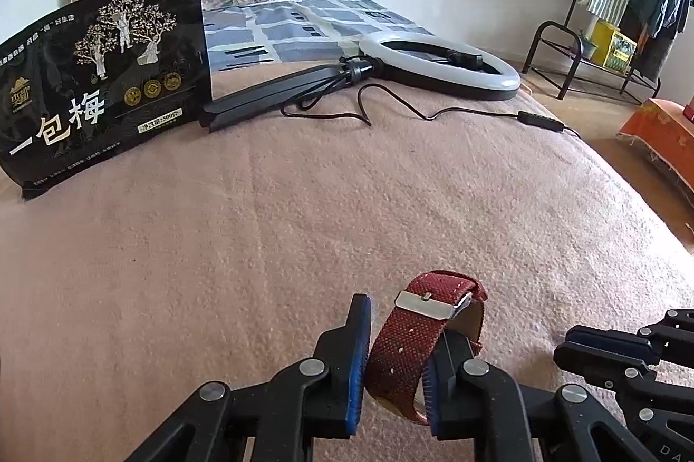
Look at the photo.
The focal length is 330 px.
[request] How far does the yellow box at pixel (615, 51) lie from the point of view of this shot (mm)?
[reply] 1463
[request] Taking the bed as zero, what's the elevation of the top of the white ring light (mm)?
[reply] 33
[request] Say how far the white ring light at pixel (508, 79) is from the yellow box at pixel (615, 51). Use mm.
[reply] 1856
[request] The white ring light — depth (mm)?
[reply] 400
